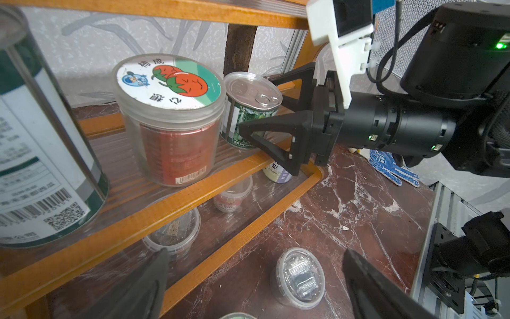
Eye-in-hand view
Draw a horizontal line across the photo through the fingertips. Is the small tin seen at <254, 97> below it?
no
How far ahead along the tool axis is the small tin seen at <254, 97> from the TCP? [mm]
158
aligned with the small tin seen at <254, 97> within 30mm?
no
